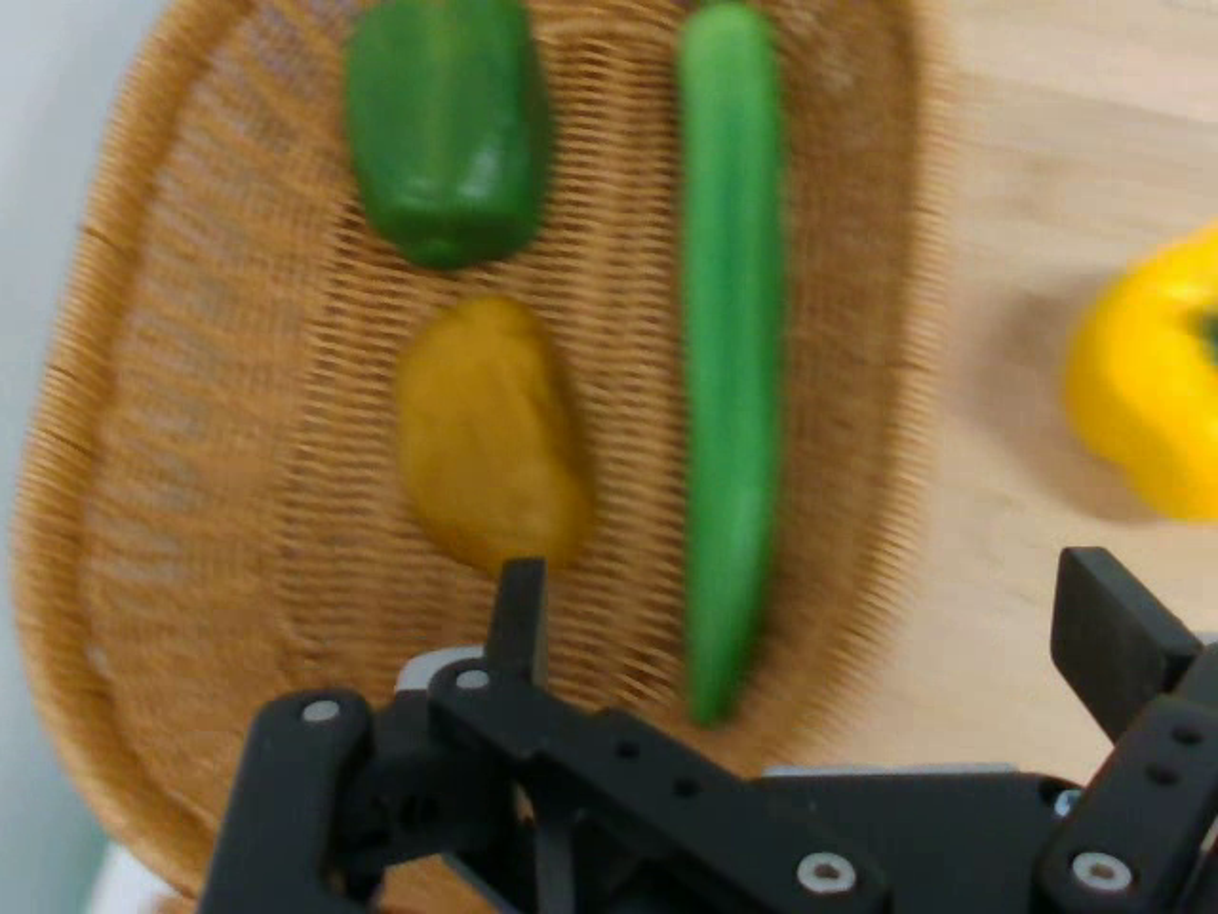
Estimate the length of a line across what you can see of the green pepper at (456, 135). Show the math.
True span: about 6.7 cm
Edges: (347, 135), (552, 135)
Apparent span = 552 - 347 = 205 px
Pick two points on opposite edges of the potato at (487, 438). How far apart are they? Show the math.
True span: about 5.6 cm
Edges: (398, 453), (581, 424)
Apparent span = sqrt((581 - 398)^2 + (453 - 424)^2) = 185 px
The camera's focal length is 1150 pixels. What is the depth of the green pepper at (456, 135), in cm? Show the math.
Depth = focal length * true span / apparent span = 1150 * 6.7 / 205 = 37.6 cm
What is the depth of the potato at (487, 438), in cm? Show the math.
Depth = focal length * true span / apparent span = 1150 * 5.6 / 185 = 34.8 cm
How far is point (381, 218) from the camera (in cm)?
34.8
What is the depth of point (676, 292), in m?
0.38
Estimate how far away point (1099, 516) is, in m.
0.35
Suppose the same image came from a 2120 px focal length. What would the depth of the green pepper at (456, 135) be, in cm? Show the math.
Depth = focal length * true span / apparent span = 2120 * 6.7 / 205 = 69.3 cm
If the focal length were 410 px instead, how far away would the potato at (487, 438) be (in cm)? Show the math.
Depth = focal length * true span / apparent span = 410 * 5.6 / 185 = 12.4 cm
